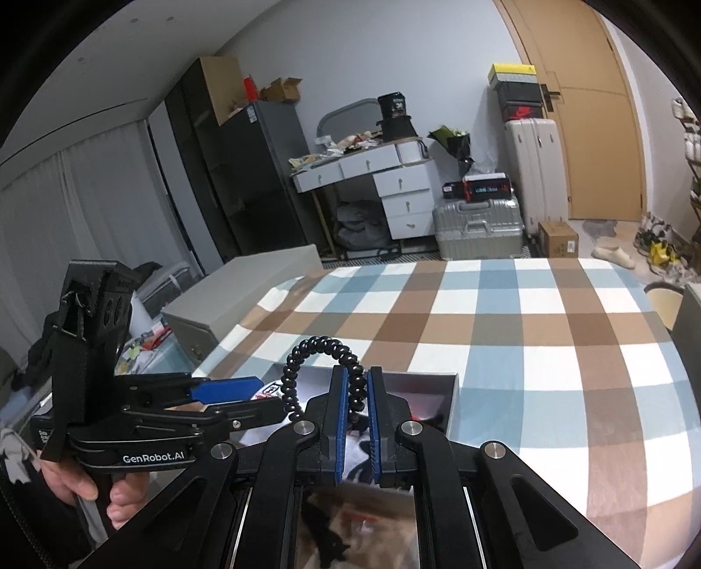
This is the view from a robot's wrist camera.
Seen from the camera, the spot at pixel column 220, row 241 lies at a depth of 259.4 cm.
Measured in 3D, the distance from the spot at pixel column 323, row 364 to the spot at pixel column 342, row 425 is 25.9 cm.
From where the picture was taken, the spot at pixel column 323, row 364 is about 33.5 cm away.
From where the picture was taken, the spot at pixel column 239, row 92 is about 177.1 cm away.
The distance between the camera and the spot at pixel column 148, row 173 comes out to 228.2 cm.
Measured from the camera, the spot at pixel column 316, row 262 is 69.4 cm away.
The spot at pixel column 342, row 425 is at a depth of 8.2 cm.
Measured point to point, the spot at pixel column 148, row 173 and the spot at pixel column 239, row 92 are 160.7 cm apart.
